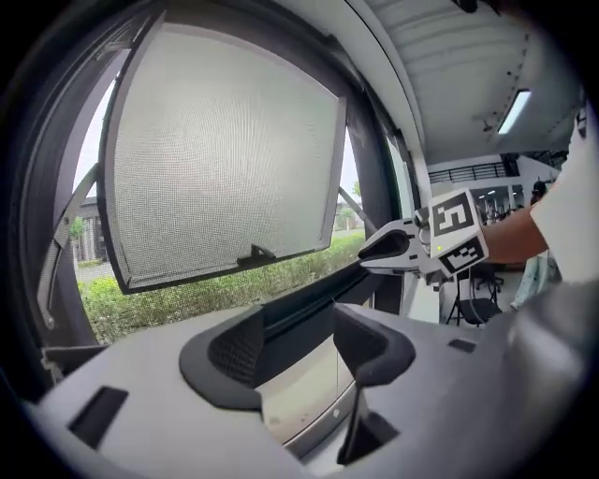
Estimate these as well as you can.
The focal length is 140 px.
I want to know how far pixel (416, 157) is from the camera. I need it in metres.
2.078
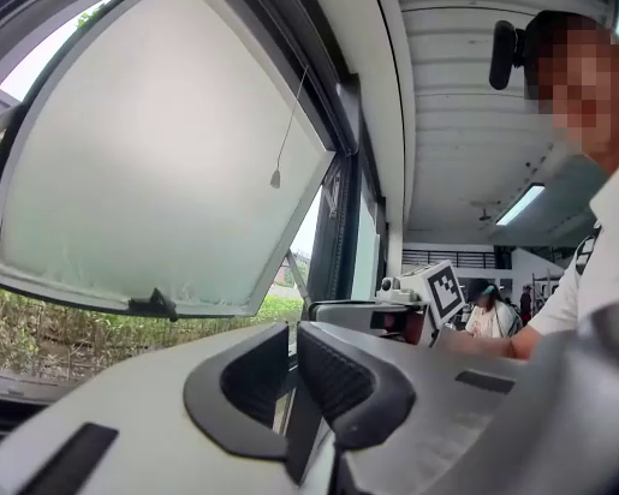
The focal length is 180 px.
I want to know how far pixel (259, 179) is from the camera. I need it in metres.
0.521
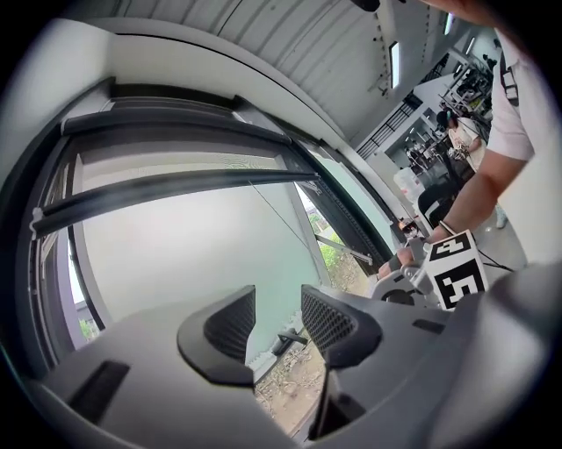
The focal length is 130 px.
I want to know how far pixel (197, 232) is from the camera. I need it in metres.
0.332
